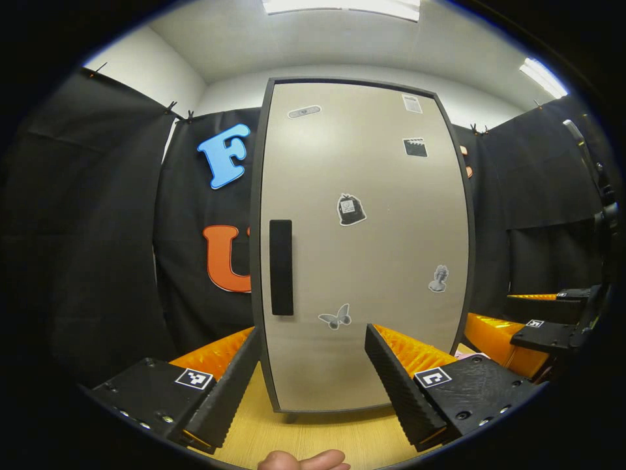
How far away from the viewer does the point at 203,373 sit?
6.7cm

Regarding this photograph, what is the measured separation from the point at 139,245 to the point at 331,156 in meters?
0.816

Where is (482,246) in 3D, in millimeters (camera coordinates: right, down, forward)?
(829, 61, 775)

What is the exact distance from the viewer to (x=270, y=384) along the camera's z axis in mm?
281

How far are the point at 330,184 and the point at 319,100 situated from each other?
0.655ft

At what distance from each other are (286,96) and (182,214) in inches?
27.60

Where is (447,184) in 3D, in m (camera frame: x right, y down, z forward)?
(0.243, -0.105, 0.311)

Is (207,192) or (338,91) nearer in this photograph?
(338,91)

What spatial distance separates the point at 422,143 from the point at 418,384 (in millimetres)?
400

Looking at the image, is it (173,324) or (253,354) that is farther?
(173,324)

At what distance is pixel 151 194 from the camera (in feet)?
2.247

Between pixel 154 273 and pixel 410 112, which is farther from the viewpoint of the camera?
pixel 154 273

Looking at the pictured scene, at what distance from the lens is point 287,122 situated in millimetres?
311

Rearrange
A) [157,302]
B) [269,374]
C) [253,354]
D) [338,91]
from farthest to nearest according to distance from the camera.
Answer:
[157,302]
[338,91]
[269,374]
[253,354]

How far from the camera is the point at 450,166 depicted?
313 millimetres

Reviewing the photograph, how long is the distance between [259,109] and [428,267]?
1.044 metres

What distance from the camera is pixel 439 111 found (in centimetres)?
32.0

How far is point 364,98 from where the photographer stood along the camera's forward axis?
317mm

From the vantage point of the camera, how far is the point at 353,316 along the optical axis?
291mm

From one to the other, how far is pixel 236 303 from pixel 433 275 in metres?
0.688

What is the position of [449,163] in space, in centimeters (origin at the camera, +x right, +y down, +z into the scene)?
(25.9, -15.6, 31.4)

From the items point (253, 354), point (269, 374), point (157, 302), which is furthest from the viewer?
point (157, 302)

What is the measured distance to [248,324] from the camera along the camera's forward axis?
71.2cm
